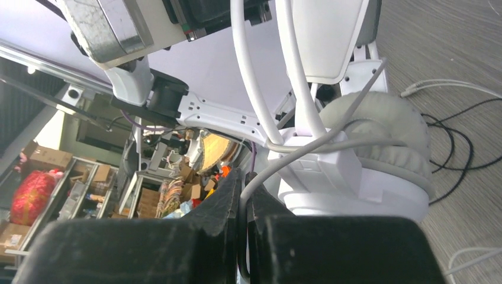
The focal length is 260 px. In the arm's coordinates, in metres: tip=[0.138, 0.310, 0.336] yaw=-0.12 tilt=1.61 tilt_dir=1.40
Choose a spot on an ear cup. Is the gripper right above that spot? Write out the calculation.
Ear cup: pixel (386, 116)
Spot straight below the gripper: (499, 272)
Offset right in the picture ≈ 0.053 m (measured in the arm's xy plane; from this camera angle, the point appears left of the landing spot)
Offset up in the picture ≈ 0.065 m
Picture right, in the arm's axes = (cos(yaw), sin(yaw)) = (cos(-0.12), sin(-0.12)) = (0.993, -0.120)
Picture up, in the arm's axes = (-sin(yaw), cos(yaw)) = (0.120, 0.993)
Move = offset right × picture right + offset up × picture up = 0.053 × (0.993, -0.120) + 0.065 × (0.120, 0.993) = (0.060, 0.058) m
Target = tip + move = (0.138, 0.310) + (0.060, 0.058) = (0.198, 0.368) m
Length of the move = √(0.060² + 0.058²) = 0.083 m
Lined up (within 0.02 m)? 0.083 ≥ 0.02, so no
